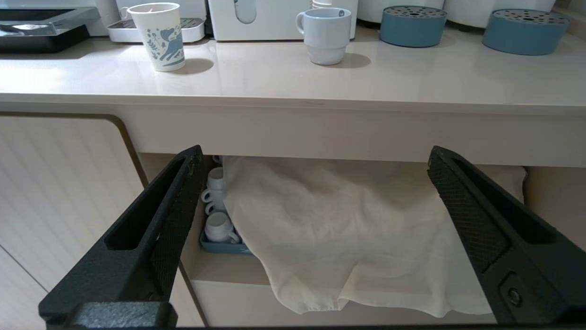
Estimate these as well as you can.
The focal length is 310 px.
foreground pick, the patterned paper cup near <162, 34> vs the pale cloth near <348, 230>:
The patterned paper cup
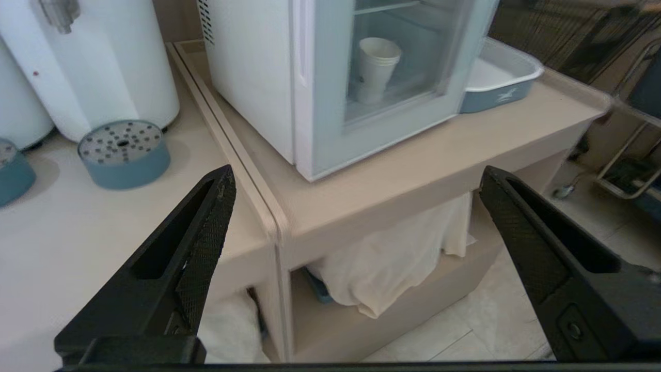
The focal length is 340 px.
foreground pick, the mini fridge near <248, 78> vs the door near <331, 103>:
The door
